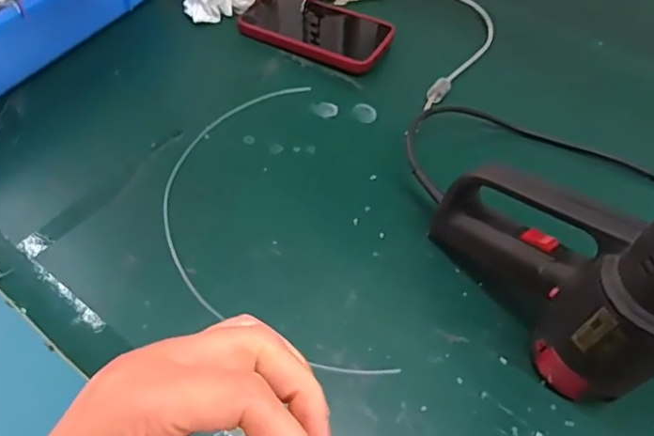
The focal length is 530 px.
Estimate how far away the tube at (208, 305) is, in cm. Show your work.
Endpoints: (260, 94), (351, 375)
Actual span ≈ 26.1 cm
Span in pixels = √((351 − 260)² + (375 − 94)²) = 295 px
Distance = focal length × actual span / span in pixels = 530 × 26.1 / 295 = 46.9 cm
